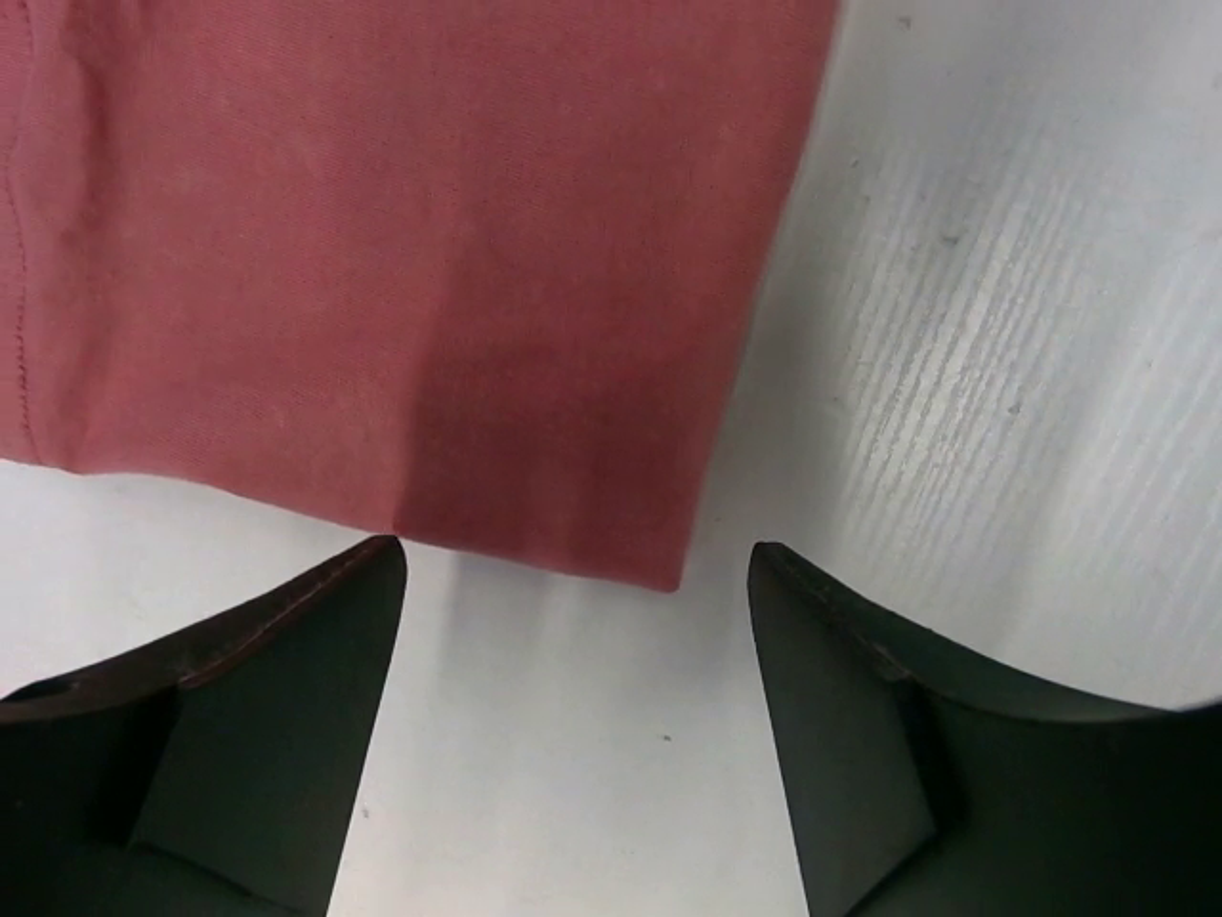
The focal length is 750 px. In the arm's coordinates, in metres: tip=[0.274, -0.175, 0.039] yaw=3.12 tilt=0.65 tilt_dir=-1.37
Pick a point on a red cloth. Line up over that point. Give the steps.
Red cloth: pixel (384, 266)
Where the gripper would land: (592, 525)
Offset right in the picture ≈ -0.043 m
Offset up in the picture ≈ 0.056 m
Picture right, in the arm's axes = (cos(yaw), sin(yaw)) = (cos(3.12), sin(3.12)) = (-1.000, 0.022)
Picture up, in the arm's axes = (-sin(yaw), cos(yaw)) = (-0.022, -1.000)
Move = offset right × picture right + offset up × picture up = -0.043 × (-1.000, 0.022) + 0.056 × (-0.022, -1.000) = (0.042, -0.057) m
Target = tip + move = (0.274, -0.175) + (0.042, -0.057) = (0.316, -0.232) m
Distance to move = √(0.042² + (-0.057)²) = 0.071 m
Lined up already (within 0.02 m)? 0.071 ≥ 0.02, so no
